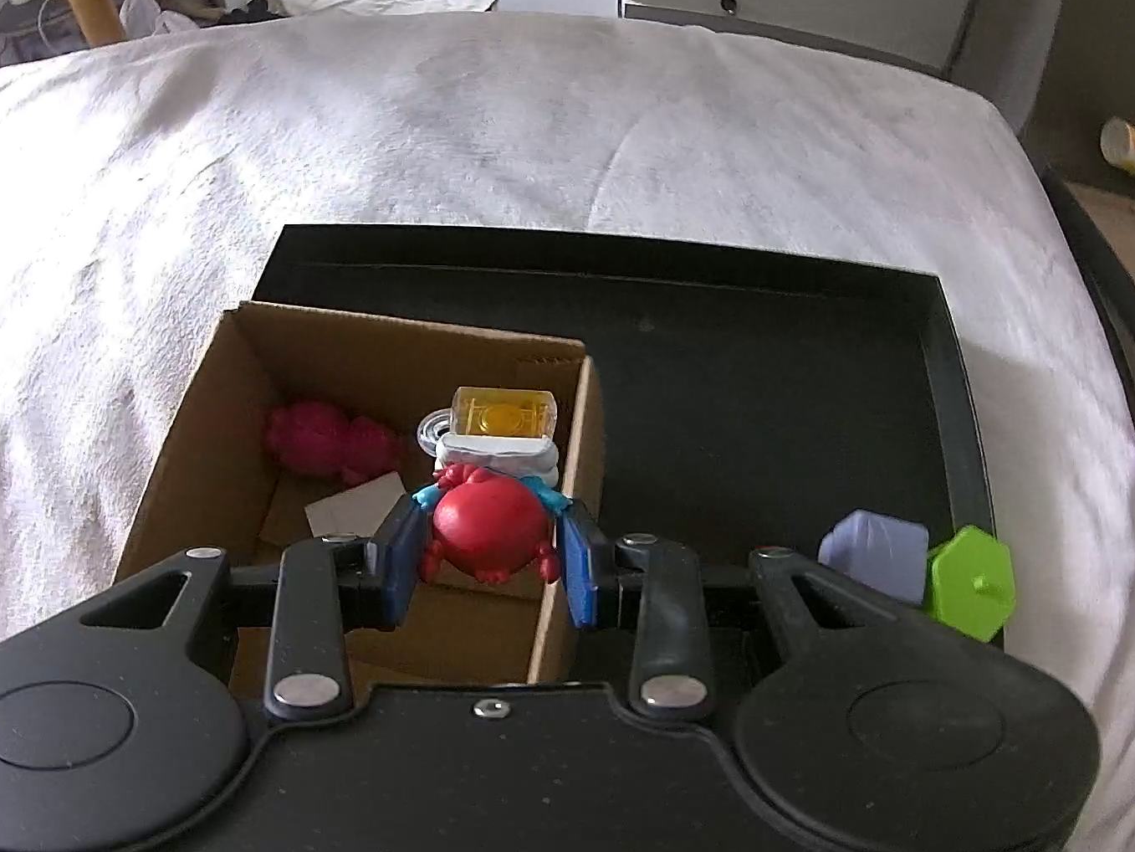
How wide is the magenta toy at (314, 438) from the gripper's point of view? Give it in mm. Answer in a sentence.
The real-world width of the magenta toy at (314, 438) is close to 32 mm.

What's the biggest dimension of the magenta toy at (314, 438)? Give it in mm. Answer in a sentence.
The actual length of the magenta toy at (314, 438) is close to 66 mm.

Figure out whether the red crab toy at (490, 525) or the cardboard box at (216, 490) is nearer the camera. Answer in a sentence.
Weighing the cardboard box at (216, 490) against the red crab toy at (490, 525) for camera distance, the nearer is the red crab toy.

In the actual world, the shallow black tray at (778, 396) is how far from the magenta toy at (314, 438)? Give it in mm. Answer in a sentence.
A string stretched from the shallow black tray at (778, 396) to the magenta toy at (314, 438) would measure 252 mm.

